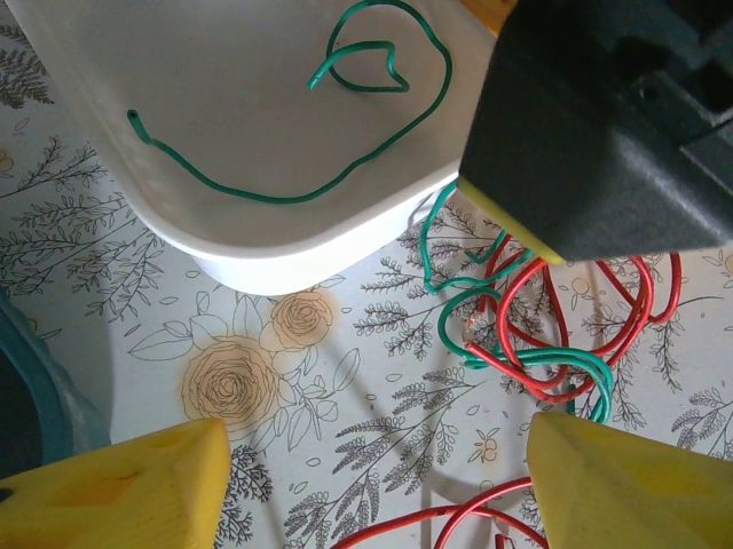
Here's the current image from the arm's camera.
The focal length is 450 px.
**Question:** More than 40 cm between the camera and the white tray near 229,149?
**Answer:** No.

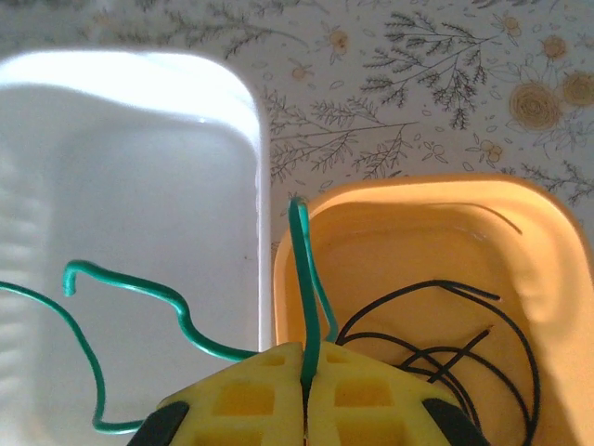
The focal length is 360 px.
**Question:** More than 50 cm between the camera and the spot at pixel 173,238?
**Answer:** No.

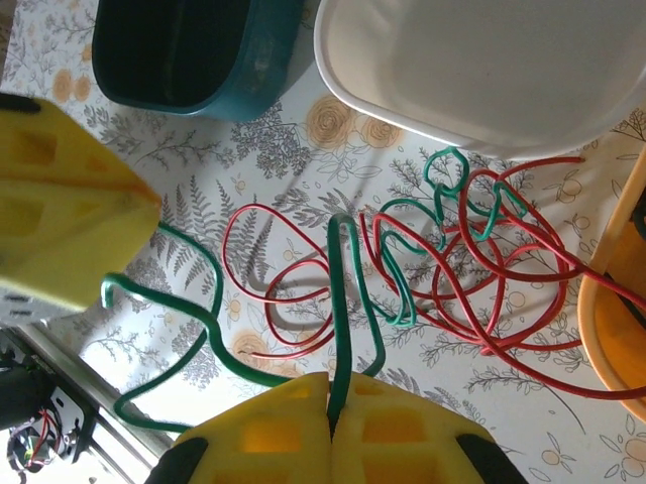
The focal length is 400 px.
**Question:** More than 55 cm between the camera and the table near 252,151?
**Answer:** No.

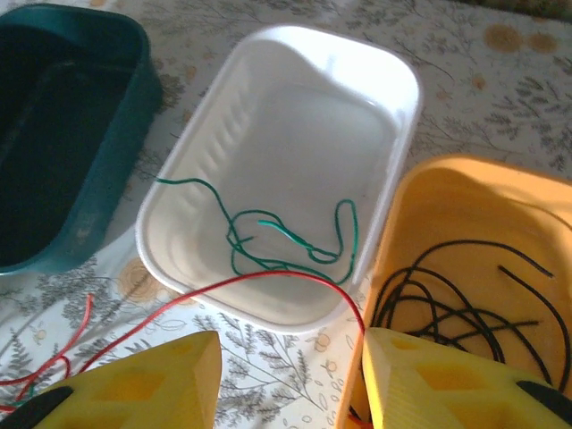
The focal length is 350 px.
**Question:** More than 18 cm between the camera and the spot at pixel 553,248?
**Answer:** Yes.

